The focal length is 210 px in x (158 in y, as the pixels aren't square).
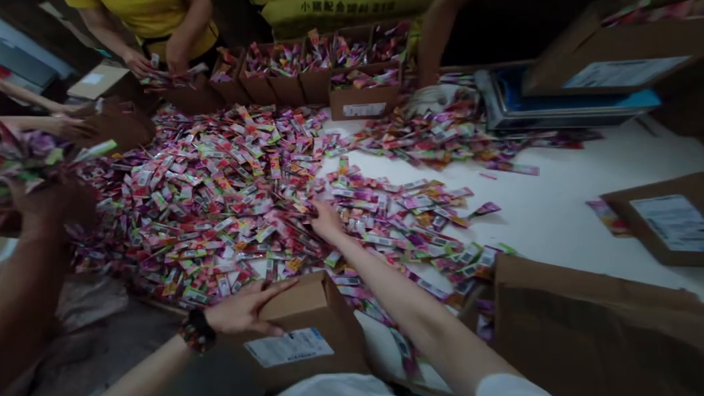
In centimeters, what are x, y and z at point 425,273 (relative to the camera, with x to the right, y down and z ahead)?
(16.7, 24.6, 62.3)

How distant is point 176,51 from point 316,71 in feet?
1.630

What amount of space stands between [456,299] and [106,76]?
1.571 meters

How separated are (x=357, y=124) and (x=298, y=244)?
0.568 metres

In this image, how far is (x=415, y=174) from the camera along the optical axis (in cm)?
71.3

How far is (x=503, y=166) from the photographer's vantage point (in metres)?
0.743

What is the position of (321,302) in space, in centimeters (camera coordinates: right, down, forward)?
(-5.1, 21.4, 34.0)

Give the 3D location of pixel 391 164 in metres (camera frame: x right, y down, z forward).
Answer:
(0.114, -0.141, 0.723)

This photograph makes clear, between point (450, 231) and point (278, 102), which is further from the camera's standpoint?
point (278, 102)

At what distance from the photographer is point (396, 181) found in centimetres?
69.8

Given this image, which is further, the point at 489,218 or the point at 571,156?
the point at 571,156

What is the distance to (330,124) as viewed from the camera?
763 mm

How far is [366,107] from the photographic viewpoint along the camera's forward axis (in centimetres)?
70.0

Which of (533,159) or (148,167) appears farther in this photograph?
(533,159)

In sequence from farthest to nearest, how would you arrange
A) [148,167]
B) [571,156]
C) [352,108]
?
[571,156] → [352,108] → [148,167]

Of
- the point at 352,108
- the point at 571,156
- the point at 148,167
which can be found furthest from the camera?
the point at 571,156

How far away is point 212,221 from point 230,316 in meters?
0.422

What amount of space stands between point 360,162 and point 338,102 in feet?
0.888

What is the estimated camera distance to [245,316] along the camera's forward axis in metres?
0.304

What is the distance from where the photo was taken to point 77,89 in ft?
1.793

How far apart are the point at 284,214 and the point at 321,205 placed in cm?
9.3

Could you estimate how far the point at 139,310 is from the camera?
42.0 cm

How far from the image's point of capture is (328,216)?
461 millimetres
